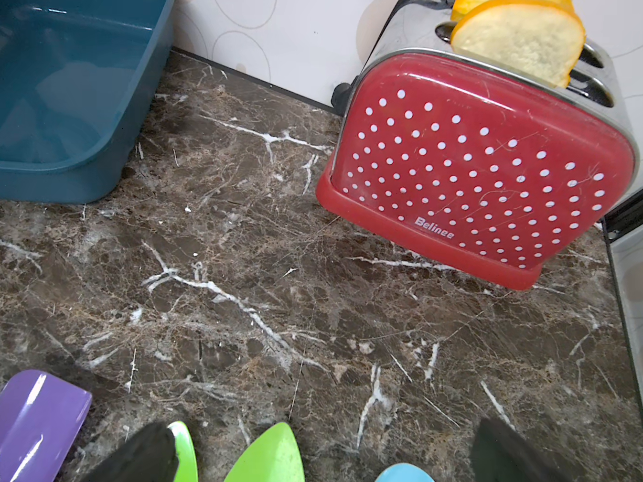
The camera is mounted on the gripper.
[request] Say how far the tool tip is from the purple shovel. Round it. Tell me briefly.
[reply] Something like 27 cm.
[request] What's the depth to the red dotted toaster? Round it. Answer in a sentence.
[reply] The depth is 28 cm.
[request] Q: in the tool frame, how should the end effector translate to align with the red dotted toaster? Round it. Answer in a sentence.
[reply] Shift 13 cm right and 3 cm up.
